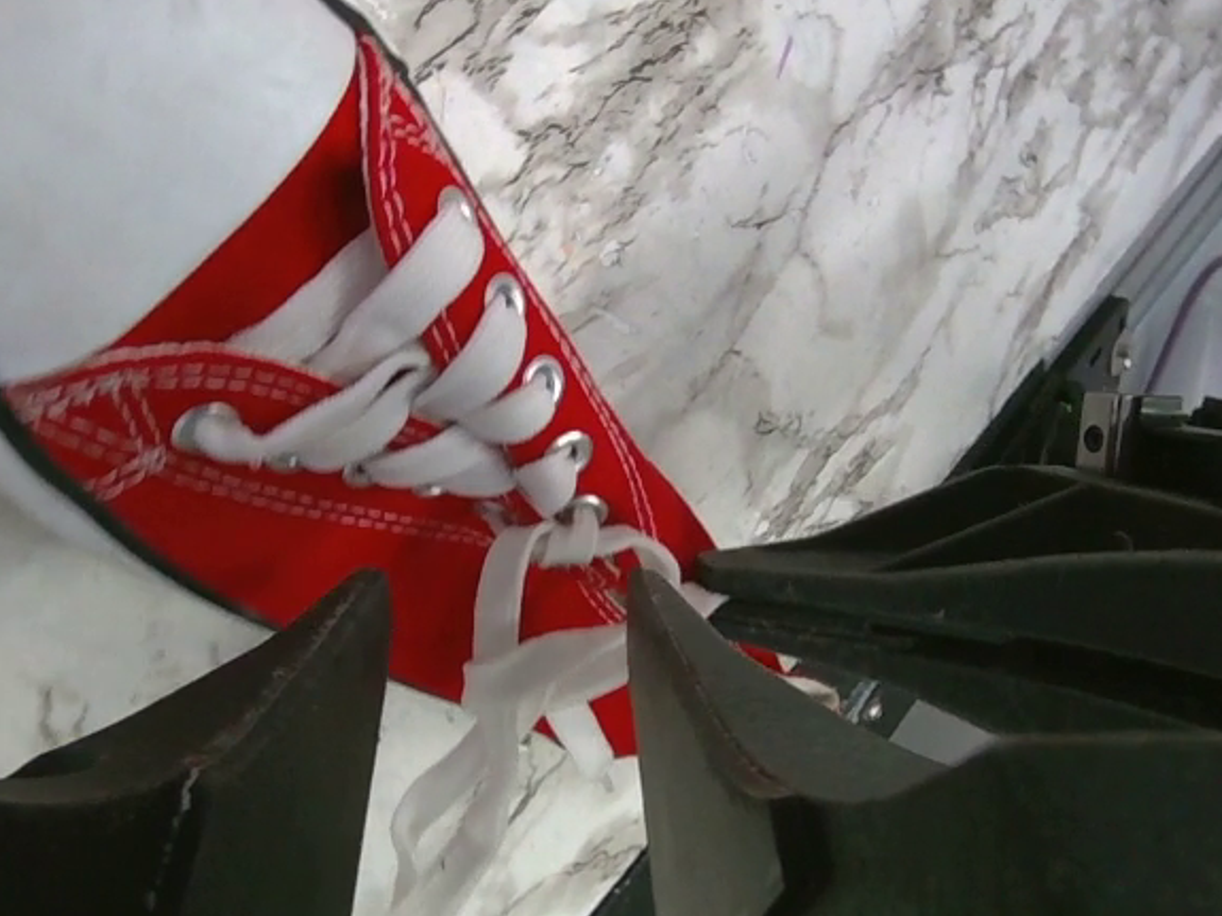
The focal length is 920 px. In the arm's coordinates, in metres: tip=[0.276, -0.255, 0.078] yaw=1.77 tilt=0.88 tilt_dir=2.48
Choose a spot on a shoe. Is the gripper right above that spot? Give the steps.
Shoe: at (175, 275)
Going straight down, the gripper lands at: (386, 527)
Error right in the picture ≈ -0.040 m
Error up in the picture ≈ 0.052 m
Picture right, in the arm's axes = (cos(yaw), sin(yaw)) = (cos(1.77), sin(1.77)) = (-0.198, 0.980)
Picture up, in the arm's axes = (-sin(yaw), cos(yaw)) = (-0.980, -0.198)
Move = error right × picture right + error up × picture up = -0.040 × (-0.198, 0.980) + 0.052 × (-0.980, -0.198) = (-0.043, -0.049) m
Goal = tip + move = (0.276, -0.255) + (-0.043, -0.049) = (0.233, -0.304) m
Distance to move = √((-0.043)² + (-0.049)²) = 0.065 m
Lined up (within 0.02 m)? 0.065 ≥ 0.02, so no
